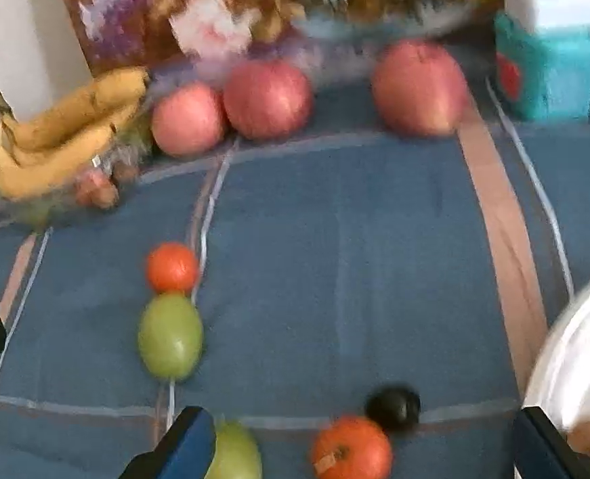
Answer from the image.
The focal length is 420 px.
- How much distance separates the camera from the point at (66, 193)? Use cm.
= 36.2
- How far into the scene is the point at (391, 208), counting from the camera? Use cm.
= 27.4
- Which has the larger depth value, the point at (439, 253) or the point at (558, 453)?
= point at (439, 253)
- How far back from the lens is the point at (112, 264)? Use cm.
= 32.1
- Range to the point at (347, 146)? Use cm.
= 33.1
- depth of the point at (255, 200)
Use cm.
= 31.5
